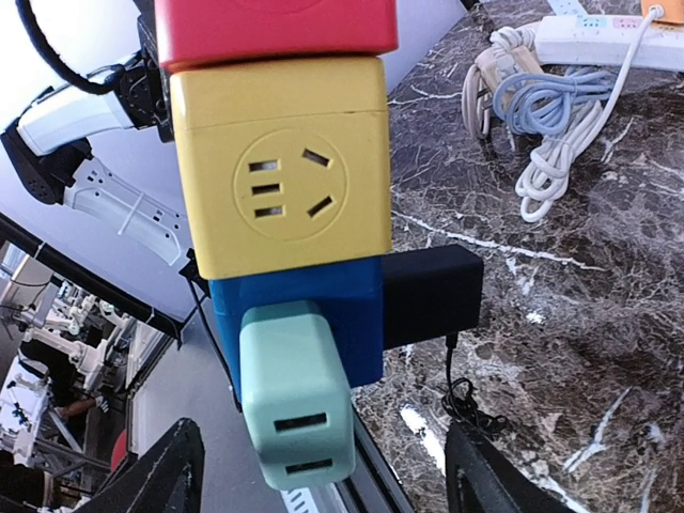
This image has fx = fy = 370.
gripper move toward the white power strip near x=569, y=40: right 22.9 cm, up 16.6 cm, forward 26.6 cm
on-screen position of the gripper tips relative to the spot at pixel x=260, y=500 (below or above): above
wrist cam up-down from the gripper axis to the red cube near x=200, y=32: up 10.4 cm
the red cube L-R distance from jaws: left 3.1 cm
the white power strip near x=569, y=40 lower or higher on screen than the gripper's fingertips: higher
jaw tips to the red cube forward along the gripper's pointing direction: 2.3 cm
